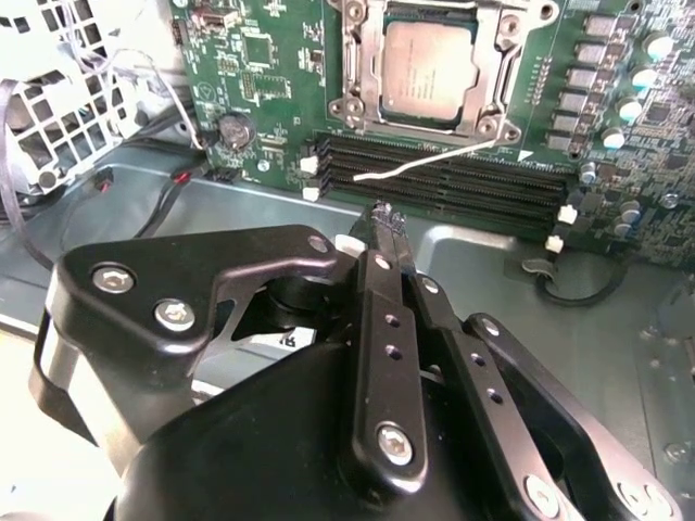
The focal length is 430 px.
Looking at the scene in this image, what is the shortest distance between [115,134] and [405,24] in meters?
0.21

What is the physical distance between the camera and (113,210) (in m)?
0.29

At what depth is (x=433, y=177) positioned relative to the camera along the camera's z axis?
24.6 cm

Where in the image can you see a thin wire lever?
[434,159]

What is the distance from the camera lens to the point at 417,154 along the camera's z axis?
0.24 m

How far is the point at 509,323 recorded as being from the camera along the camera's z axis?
0.22 m

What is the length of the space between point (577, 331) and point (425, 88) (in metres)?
0.14

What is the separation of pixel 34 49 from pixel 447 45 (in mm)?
177

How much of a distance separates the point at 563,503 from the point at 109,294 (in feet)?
0.26

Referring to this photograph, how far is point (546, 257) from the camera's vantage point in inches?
9.67

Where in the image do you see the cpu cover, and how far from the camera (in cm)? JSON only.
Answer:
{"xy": [369, 60], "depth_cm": 20.8}

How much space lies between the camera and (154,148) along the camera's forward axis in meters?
0.33

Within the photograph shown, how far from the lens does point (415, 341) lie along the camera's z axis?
0.09 m

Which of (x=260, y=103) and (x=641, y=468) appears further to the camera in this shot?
(x=260, y=103)

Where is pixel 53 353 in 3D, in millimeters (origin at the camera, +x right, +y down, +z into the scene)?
(-51, 17, 75)

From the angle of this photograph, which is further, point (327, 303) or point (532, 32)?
point (532, 32)

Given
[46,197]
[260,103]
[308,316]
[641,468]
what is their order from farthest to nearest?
[46,197] → [260,103] → [308,316] → [641,468]

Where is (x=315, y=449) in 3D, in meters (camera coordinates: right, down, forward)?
(-0.005, 0.029, 0.065)

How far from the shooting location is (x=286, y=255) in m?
0.10
